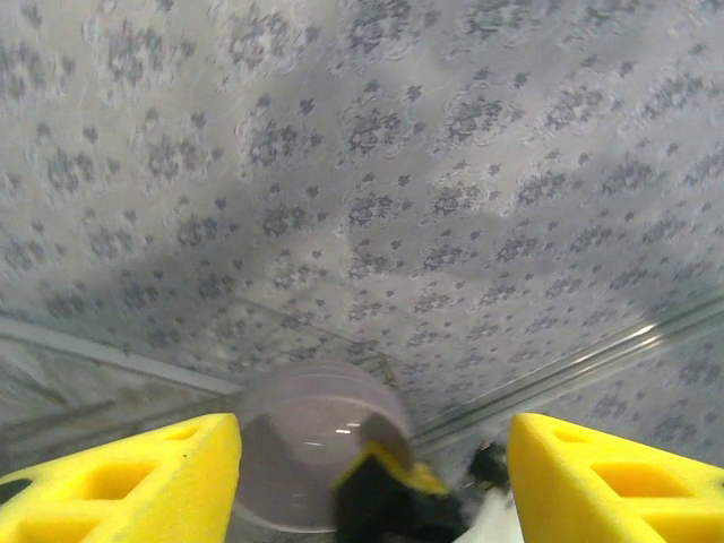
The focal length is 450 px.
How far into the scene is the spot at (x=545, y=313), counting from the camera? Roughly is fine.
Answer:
24 in.
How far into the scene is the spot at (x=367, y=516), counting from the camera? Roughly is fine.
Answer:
9 in.
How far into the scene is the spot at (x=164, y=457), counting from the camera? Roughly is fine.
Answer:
3 in.
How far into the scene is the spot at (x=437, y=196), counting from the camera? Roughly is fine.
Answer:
17 in.
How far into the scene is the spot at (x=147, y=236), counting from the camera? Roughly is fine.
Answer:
17 in.
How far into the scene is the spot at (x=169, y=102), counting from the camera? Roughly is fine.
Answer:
13 in.
